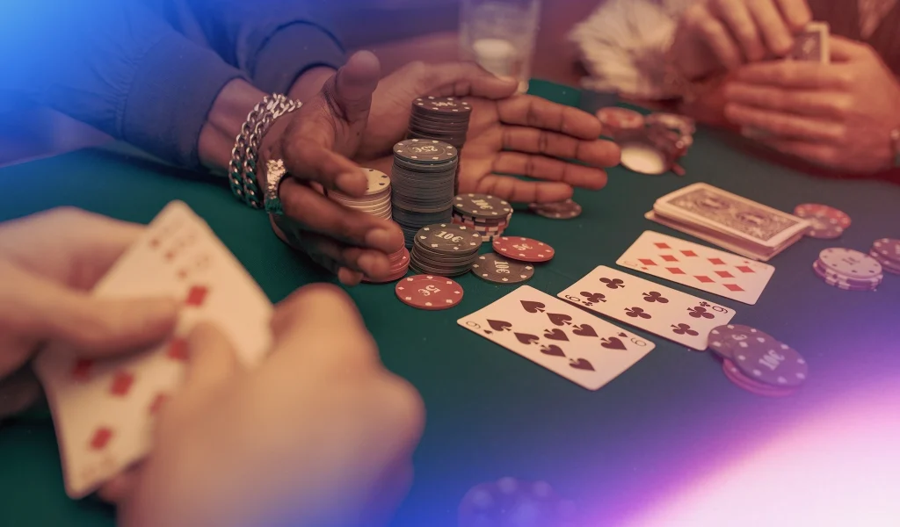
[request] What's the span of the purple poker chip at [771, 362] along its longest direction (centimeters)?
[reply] It measures roughly 4.2 centimetres.
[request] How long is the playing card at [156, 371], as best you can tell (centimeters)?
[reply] Best guess, 7.9 centimetres.
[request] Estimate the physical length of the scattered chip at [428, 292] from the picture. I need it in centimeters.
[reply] That's around 3.8 centimetres.
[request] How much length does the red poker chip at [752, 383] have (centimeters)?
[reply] About 3.8 centimetres.
